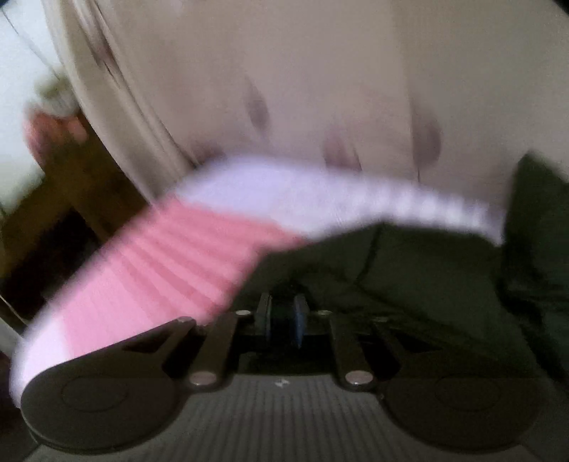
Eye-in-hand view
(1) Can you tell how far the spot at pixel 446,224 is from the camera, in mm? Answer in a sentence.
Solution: Looking through the camera, the spot at pixel 446,224 is about 218 millimetres away.
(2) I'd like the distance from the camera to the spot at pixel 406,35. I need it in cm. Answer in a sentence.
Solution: From where the picture was taken, the spot at pixel 406,35 is about 13.8 centimetres away.
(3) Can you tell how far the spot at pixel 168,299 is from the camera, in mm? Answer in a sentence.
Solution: From the viewpoint of this photo, the spot at pixel 168,299 is 310 millimetres away.
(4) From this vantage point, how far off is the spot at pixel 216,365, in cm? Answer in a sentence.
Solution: Looking through the camera, the spot at pixel 216,365 is about 6.0 centimetres away.
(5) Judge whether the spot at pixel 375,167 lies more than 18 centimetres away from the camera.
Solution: yes
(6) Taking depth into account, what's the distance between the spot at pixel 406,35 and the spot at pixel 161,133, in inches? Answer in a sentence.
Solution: The distance separating the spot at pixel 406,35 and the spot at pixel 161,133 is roughly 19.0 inches.
